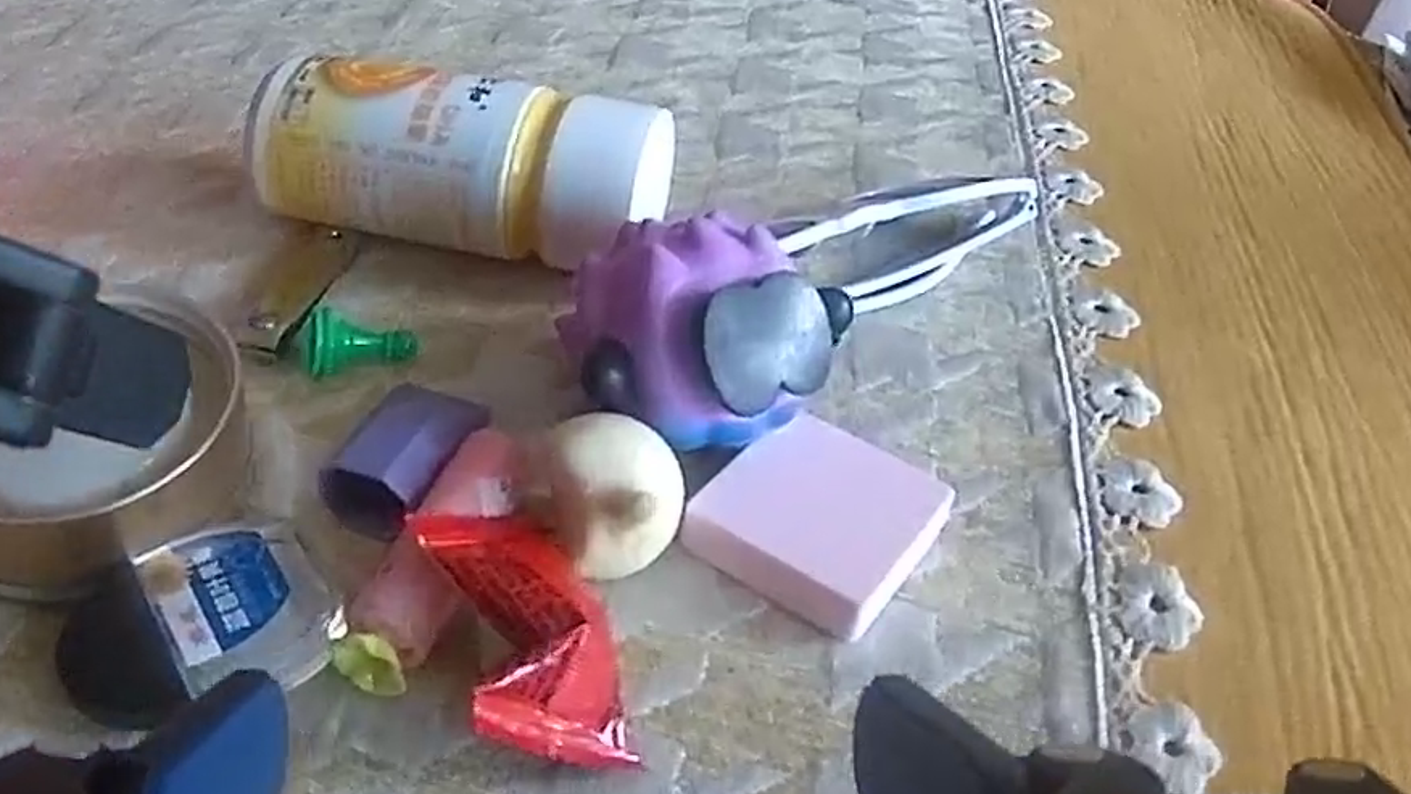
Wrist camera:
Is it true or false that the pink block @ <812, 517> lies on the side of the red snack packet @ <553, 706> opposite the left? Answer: True
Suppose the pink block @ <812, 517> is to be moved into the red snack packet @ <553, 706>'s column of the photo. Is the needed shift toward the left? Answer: Yes
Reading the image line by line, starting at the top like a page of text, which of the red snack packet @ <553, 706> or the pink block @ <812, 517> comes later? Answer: The red snack packet
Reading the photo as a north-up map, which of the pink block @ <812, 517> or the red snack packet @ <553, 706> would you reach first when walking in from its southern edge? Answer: The red snack packet
